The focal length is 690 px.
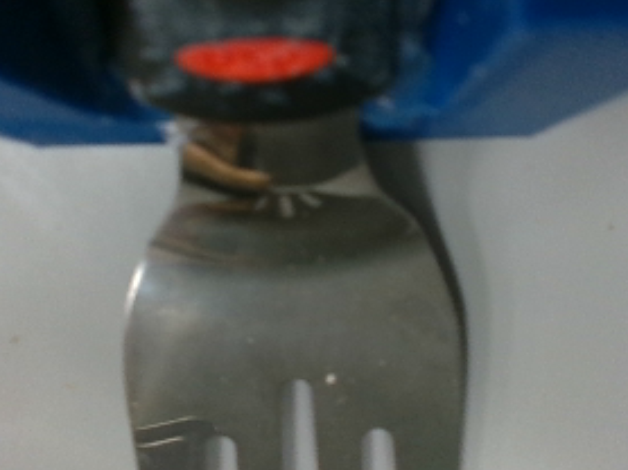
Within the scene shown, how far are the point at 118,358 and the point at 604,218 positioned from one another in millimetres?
63

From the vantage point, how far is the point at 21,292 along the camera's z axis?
0.288ft

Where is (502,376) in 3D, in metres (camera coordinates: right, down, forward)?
(0.025, 0.018, 0.090)

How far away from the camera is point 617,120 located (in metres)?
0.079

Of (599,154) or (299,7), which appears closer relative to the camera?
(299,7)

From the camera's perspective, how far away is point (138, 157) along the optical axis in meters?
0.082

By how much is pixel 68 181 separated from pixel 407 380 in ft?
0.154

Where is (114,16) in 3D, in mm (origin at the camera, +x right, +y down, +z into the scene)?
(-12, -13, 42)

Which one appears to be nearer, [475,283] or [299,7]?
[299,7]

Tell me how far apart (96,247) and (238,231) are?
0.022 metres

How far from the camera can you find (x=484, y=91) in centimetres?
4.2

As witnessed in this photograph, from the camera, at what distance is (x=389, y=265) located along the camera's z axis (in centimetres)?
7.7

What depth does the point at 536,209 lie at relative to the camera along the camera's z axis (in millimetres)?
82

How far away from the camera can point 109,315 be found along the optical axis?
3.49 inches

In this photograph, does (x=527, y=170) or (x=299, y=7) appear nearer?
(x=299, y=7)

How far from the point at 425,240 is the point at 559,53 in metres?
0.044

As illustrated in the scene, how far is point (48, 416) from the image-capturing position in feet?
0.308

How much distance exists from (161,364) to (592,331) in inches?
2.12

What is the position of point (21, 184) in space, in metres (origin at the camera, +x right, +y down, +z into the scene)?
(-0.035, -0.006, 0.083)

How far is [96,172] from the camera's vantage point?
0.082m
